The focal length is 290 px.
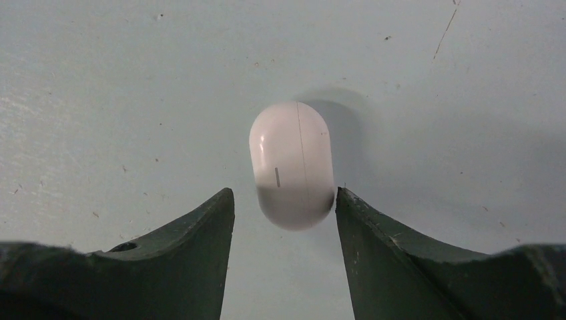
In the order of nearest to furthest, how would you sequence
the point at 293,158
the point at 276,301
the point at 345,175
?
the point at 293,158 → the point at 345,175 → the point at 276,301

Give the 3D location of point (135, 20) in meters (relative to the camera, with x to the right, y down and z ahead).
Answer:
(-0.074, -0.070, 0.141)

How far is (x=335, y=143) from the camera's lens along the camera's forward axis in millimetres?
156

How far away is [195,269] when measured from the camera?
0.279 ft

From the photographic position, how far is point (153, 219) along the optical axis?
0.556 feet

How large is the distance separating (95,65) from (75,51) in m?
0.012

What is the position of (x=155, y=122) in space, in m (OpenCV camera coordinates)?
(-0.070, -0.021, 0.154)

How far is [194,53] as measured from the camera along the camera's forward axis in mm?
145

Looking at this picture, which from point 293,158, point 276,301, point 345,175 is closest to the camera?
point 293,158

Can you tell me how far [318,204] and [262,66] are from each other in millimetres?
75

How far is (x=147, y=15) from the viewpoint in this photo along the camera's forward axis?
0.140 meters

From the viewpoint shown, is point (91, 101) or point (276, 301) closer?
point (91, 101)

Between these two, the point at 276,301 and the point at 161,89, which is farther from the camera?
the point at 276,301

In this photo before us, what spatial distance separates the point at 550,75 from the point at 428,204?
0.089 m

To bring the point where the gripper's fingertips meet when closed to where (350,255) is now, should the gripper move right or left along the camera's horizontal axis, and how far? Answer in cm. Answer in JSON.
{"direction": "right", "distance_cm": 2.6}

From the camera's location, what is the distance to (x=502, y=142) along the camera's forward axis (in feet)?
0.508

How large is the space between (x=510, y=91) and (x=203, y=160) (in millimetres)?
167

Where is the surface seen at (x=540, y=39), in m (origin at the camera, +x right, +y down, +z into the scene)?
(0.127, -0.060, 0.141)

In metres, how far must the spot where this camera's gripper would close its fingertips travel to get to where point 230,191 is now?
0.028

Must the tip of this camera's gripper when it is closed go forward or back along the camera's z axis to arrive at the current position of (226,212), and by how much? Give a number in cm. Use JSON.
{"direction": "back", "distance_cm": 2.3}

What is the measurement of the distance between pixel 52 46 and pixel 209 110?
8.5 centimetres

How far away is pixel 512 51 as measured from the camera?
0.143 m

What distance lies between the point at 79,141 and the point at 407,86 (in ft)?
0.589

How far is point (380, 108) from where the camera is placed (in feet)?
0.495

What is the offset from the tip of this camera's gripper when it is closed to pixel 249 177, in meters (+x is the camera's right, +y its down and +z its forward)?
(-0.019, -0.008, 0.012)

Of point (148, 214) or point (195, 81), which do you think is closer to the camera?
point (195, 81)

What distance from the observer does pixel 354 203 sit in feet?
0.390
